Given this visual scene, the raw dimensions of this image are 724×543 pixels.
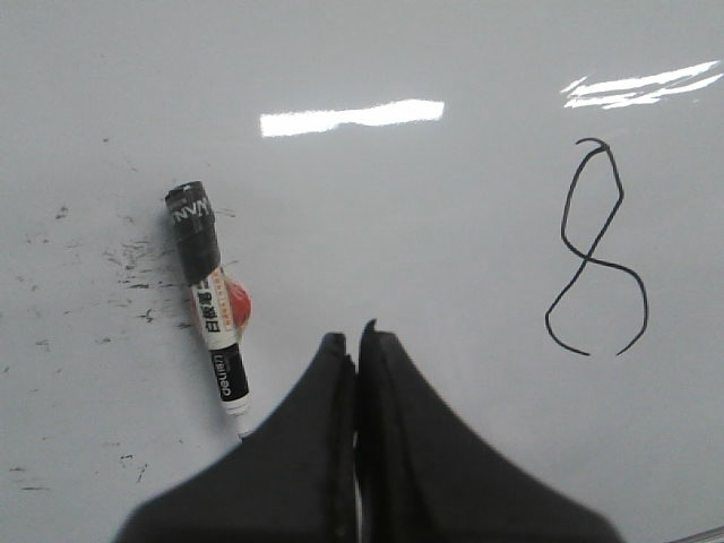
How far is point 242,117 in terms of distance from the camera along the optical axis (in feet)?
0.93

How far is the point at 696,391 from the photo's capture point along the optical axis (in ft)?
1.24

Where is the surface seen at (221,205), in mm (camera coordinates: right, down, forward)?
(-73, -21, 287)

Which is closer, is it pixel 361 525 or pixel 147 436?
pixel 361 525

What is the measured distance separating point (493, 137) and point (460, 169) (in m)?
0.03

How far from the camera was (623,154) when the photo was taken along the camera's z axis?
0.34 meters

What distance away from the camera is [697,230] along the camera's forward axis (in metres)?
0.36

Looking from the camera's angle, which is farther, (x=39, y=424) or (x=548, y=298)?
(x=548, y=298)

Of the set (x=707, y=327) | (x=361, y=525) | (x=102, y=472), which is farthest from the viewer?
(x=707, y=327)

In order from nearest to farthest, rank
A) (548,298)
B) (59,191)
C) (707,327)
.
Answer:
(59,191) < (548,298) < (707,327)

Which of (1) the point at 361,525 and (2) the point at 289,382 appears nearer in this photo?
(1) the point at 361,525

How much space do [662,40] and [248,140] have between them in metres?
0.25

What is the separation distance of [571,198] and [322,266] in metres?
0.16

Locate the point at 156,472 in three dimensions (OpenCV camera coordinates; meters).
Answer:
(-0.112, 0.123, 0.304)

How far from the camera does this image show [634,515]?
386 mm

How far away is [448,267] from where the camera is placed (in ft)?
1.06

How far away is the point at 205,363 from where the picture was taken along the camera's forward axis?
29.9 cm

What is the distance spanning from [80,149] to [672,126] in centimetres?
33.4

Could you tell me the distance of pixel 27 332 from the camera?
276mm

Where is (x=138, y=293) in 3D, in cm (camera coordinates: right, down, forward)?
(-11.5, 2.4, 28.5)

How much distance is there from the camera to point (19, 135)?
0.26 m

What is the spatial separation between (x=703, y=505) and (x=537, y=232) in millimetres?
245
